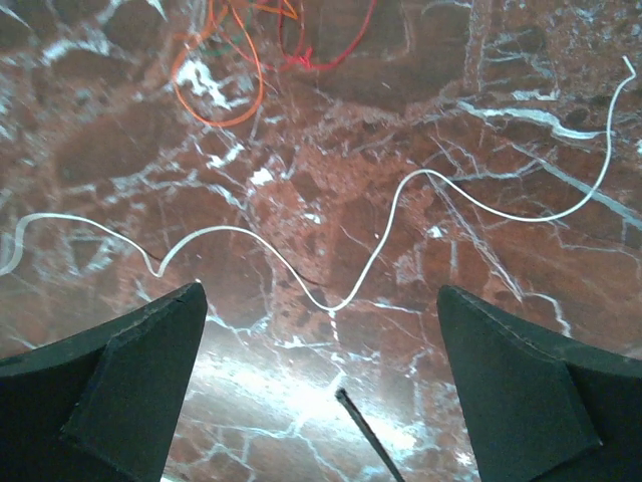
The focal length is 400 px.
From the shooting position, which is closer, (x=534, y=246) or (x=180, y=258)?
(x=534, y=246)

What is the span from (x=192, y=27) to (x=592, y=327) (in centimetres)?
46.7

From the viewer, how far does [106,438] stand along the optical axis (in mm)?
84

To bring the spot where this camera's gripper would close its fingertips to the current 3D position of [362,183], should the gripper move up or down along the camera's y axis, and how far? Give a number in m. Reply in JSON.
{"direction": "up", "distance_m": 0.074}

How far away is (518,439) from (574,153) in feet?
1.066

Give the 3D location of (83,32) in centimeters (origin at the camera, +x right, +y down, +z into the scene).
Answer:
(-26.5, -23.3, 43.0)

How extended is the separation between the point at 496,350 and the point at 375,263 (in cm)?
27.8

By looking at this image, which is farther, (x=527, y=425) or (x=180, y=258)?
(x=180, y=258)

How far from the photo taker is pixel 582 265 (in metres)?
0.322

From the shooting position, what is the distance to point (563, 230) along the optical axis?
32.5 cm

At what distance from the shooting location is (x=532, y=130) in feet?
1.085

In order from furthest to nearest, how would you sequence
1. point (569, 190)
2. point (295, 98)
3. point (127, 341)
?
point (295, 98)
point (569, 190)
point (127, 341)

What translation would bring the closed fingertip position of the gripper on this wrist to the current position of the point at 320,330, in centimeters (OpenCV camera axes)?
(0.3, 6.4, 22.2)

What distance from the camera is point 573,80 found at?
324mm

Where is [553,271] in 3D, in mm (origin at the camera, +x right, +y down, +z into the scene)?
(192, 23, 327)

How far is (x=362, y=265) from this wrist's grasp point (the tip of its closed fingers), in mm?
217

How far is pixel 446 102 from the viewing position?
1.136 ft

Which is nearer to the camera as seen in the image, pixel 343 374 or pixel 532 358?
pixel 532 358

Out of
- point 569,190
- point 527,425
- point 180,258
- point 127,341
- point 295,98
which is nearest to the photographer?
point 527,425

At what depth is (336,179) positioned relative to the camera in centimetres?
36.8

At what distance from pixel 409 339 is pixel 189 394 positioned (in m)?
0.231

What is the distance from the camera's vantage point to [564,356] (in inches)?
3.01

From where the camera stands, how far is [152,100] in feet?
1.349

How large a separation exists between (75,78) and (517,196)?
0.473m

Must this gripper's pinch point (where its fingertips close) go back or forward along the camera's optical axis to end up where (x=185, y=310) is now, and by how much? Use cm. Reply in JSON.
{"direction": "back", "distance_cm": 1.9}

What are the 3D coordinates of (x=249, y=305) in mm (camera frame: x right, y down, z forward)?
(-73, 61, 387)

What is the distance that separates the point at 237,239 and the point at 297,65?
0.583 ft
